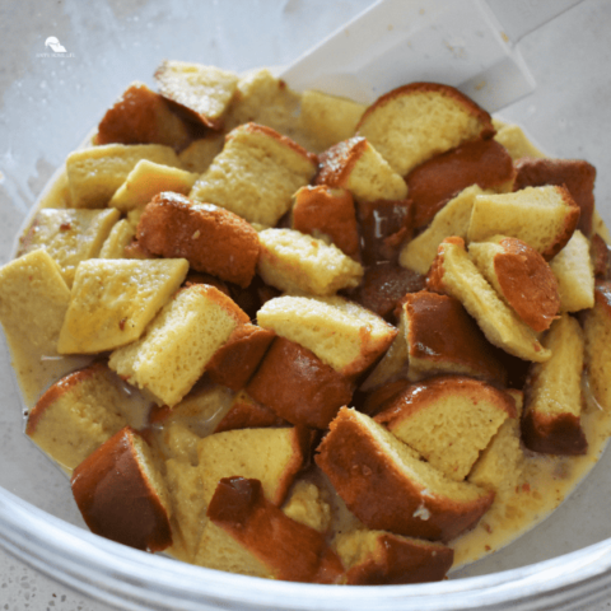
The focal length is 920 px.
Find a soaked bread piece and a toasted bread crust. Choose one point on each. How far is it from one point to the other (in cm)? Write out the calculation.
Soaked bread piece: at (395, 483), depth ≈ 27.6 cm
Toasted bread crust: at (200, 237), depth ≈ 30.8 cm
Gap in the image plane ≈ 9.8 cm
Depth gap = 30.8 - 27.6 = 3.2 cm
Straight-line distance = √(gap in the image plane² + depth gap²) = √(9.8² + 3.2²) = 10.3 cm
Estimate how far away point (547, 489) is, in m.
0.318
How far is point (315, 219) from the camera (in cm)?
33.0
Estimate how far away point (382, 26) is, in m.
0.364
